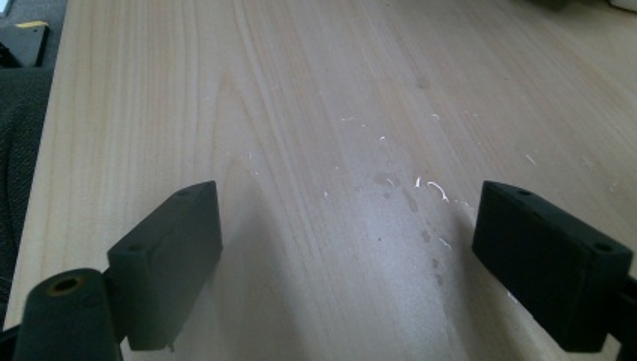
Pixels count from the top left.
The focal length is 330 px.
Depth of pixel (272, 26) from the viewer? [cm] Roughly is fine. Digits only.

16

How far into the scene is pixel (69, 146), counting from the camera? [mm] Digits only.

122

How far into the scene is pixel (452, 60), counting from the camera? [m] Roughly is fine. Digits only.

0.14

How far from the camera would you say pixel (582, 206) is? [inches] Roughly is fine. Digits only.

4

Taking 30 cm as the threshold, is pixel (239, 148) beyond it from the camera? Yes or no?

no

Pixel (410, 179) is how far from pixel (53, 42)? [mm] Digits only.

1488

